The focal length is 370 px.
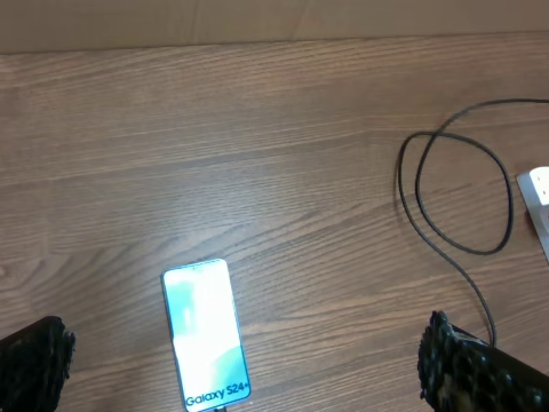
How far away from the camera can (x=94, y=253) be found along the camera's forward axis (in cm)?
40.8

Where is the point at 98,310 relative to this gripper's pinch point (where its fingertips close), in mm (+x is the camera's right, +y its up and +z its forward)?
(-186, -81, 301)

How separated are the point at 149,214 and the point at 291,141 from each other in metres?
0.214

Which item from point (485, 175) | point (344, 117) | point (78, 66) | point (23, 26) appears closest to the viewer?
point (23, 26)

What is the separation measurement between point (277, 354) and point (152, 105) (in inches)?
13.61

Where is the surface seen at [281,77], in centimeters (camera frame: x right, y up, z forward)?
(1.0, 18.5, 53.7)

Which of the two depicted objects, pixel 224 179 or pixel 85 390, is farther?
pixel 224 179

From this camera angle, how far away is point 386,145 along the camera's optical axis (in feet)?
1.843

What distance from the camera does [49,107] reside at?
430 millimetres

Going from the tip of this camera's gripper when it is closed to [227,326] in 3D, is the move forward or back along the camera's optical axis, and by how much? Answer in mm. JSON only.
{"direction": "forward", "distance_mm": 331}

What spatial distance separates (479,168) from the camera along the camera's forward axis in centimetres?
60.5

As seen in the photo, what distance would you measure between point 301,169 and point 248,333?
0.731ft

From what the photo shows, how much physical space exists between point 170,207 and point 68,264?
0.428 ft

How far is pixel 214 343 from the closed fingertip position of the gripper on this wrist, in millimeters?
350

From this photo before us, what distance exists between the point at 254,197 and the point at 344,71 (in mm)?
252

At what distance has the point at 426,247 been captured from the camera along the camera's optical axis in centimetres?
54.0

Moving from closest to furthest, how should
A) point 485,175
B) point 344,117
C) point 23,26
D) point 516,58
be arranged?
point 23,26, point 344,117, point 485,175, point 516,58

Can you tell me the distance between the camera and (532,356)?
55.0 centimetres

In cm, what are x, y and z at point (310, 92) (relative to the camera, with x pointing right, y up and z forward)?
(5.2, 16.6, 54.6)

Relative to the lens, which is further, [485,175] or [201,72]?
[485,175]

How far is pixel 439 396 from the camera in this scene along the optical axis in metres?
0.092

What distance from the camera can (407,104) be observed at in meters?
0.593

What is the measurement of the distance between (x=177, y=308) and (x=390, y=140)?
1.264 ft

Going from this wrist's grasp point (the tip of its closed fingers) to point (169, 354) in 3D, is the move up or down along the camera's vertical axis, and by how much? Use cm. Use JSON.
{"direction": "down", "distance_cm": 13.2}

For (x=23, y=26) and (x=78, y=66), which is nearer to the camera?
(x=23, y=26)

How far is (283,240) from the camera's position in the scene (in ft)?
1.571

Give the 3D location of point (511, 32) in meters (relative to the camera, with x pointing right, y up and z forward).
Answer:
(0.434, 0.318, 0.706)
